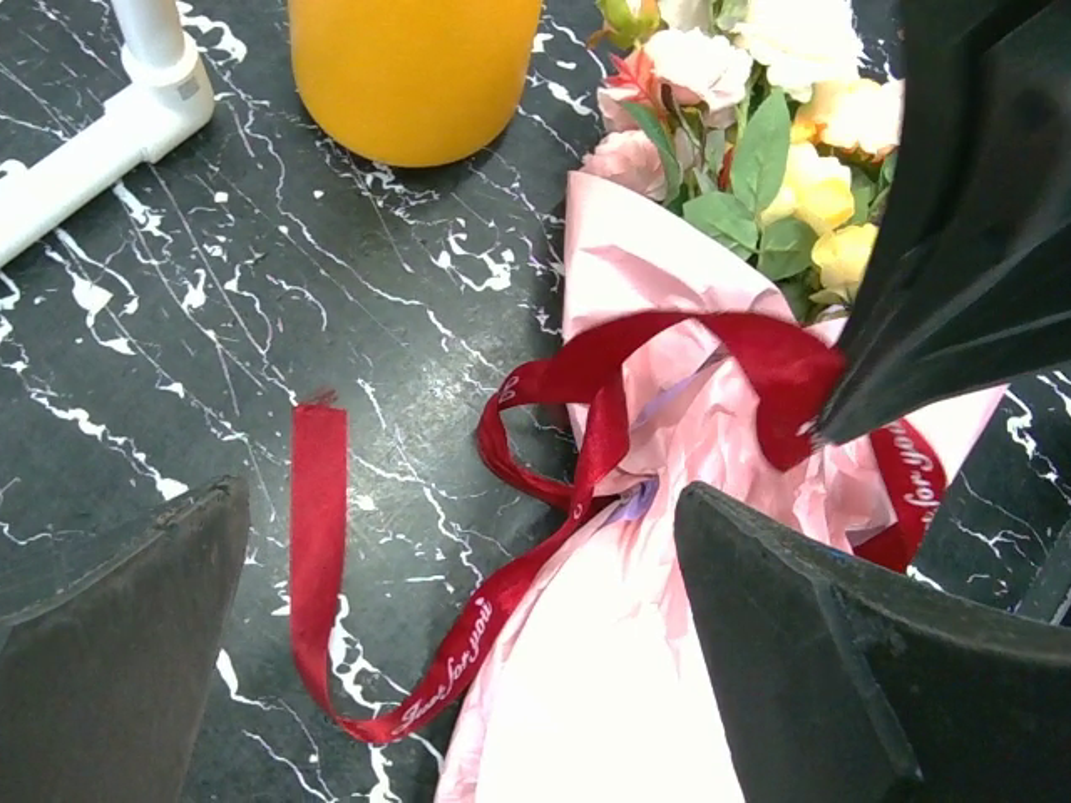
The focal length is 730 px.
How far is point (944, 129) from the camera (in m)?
0.151
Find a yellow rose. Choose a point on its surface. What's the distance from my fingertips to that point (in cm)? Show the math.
Where the fingertips would meet: pixel (458, 495), depth ≈ 14.9 cm
Yellow rose: pixel (840, 255), depth ≈ 33.4 cm
Ahead = object depth − fingertip depth = 33.4 − 14.9 = 18.5 cm
Right of the fingertips ≈ 17.4 cm
Down from the fingertips ≈ -8.9 cm
Total distance = √(ahead² + right² + down²) = √(18.5² + 17.4² + (-8.9)²) = 26.9 cm
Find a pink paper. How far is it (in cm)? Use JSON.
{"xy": [589, 718], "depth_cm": 26.9}
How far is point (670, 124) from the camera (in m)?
0.336
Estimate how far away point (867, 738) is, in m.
0.078
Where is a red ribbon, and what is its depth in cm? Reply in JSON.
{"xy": [792, 367], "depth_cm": 20.3}
